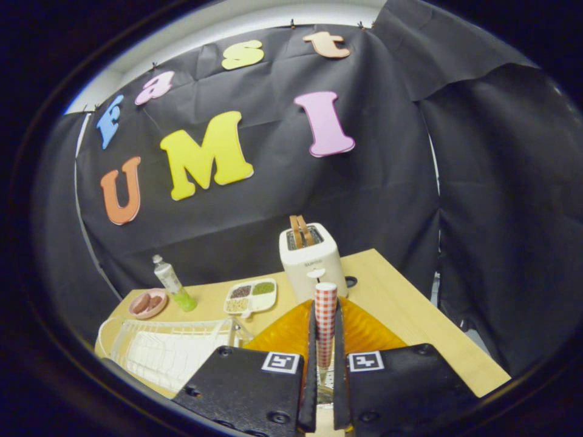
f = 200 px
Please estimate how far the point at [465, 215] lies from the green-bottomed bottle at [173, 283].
1.058 m

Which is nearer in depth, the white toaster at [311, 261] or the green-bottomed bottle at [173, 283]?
the white toaster

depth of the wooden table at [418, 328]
0.254 m

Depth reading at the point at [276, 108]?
0.612 m

